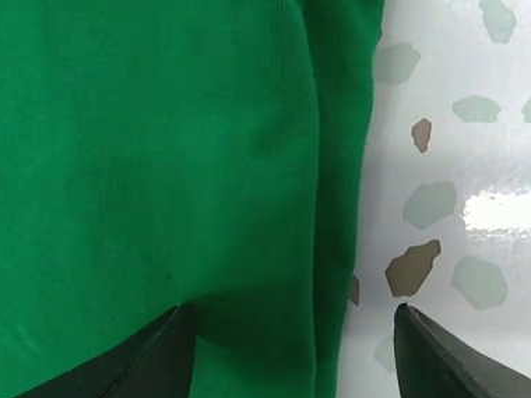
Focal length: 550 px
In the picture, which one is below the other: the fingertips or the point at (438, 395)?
the point at (438, 395)

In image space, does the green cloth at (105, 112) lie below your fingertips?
no

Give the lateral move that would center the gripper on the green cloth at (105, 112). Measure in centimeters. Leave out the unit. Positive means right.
-4.5

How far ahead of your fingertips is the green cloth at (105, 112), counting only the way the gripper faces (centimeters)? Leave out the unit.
2.9

